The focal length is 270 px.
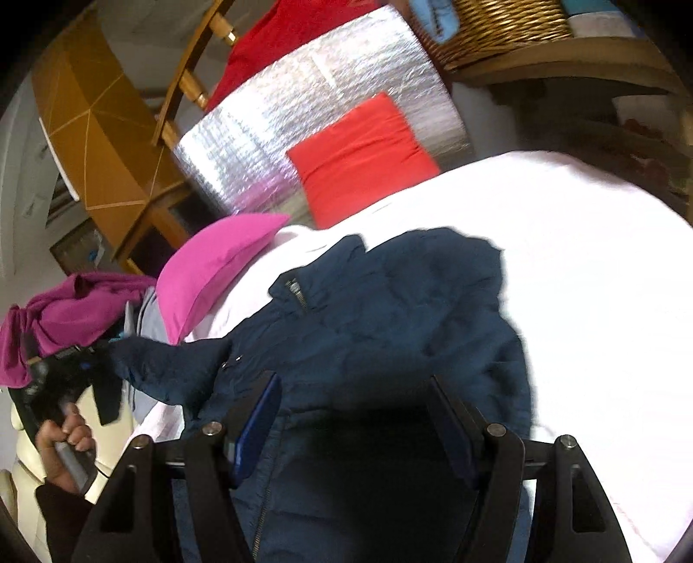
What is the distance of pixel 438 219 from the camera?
1.326 feet

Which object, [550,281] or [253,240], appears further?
[253,240]

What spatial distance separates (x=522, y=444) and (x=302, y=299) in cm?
35.7

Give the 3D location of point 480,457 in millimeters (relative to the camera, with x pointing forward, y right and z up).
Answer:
(65, 40, -47)

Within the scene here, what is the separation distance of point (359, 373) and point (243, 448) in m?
0.17

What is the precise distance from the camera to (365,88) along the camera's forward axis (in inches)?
25.55

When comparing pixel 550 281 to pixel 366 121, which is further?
pixel 366 121

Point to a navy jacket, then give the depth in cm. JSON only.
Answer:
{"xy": [390, 328], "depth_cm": 25.8}

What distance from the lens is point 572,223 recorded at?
0.23 metres

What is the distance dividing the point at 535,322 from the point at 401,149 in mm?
631

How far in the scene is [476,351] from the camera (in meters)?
0.18

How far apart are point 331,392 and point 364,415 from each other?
4.4cm

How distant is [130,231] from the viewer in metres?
0.76

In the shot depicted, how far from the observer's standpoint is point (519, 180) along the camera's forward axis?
36.2 cm

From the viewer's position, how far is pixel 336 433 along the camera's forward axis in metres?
0.21

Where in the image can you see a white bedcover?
(584,269)

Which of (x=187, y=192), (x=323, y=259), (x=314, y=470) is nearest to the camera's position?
(x=314, y=470)

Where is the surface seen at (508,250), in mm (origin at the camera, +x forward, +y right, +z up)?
(267, 184, 62)

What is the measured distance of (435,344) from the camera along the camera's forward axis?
212 mm
